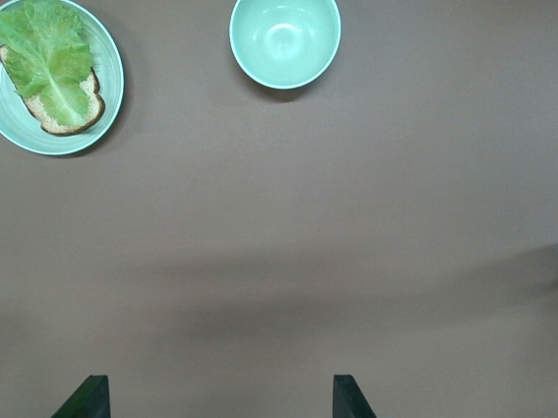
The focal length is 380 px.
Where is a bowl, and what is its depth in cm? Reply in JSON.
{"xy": [283, 39], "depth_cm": 50.0}
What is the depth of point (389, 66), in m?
0.51
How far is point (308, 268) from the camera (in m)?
0.56
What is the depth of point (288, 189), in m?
0.54
